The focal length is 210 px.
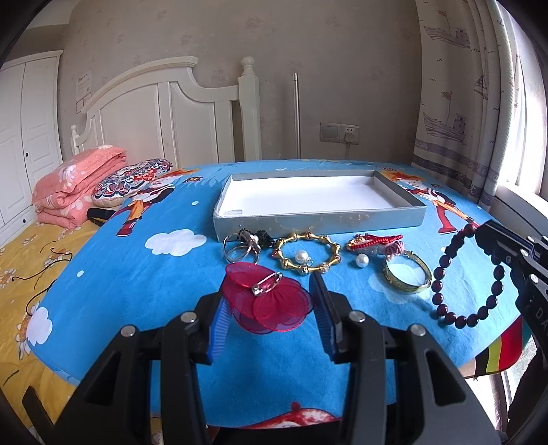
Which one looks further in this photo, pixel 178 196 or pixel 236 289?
pixel 178 196

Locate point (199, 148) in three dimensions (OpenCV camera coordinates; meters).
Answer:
(-0.353, -0.370, 0.929)

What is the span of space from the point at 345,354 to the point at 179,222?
0.29 meters

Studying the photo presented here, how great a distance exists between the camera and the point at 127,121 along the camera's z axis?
898 mm

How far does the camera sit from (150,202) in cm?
37.1

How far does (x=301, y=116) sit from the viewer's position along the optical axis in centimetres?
83.0

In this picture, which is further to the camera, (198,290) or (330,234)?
(330,234)

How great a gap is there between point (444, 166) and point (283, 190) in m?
0.57

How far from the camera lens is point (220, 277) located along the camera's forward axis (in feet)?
0.65

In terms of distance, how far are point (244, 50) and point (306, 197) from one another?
2.784ft

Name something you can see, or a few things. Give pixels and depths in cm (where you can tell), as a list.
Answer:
- blue cloth [137, 274]: 19.9 cm
- box [319, 219]: 24.2 cm
- gold bangle [308, 253]
- rings [238, 245]
- bead bracelet [469, 274]
- red brooch [271, 301]: 9.8 cm

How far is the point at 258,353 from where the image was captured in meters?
0.13

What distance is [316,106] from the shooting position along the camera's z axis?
799mm

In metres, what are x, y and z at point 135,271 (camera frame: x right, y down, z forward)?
(-0.159, 0.053, 0.202)

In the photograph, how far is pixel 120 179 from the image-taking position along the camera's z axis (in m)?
0.63

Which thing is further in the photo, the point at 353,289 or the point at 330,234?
the point at 330,234

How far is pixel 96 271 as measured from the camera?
0.20 metres

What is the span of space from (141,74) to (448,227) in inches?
53.88
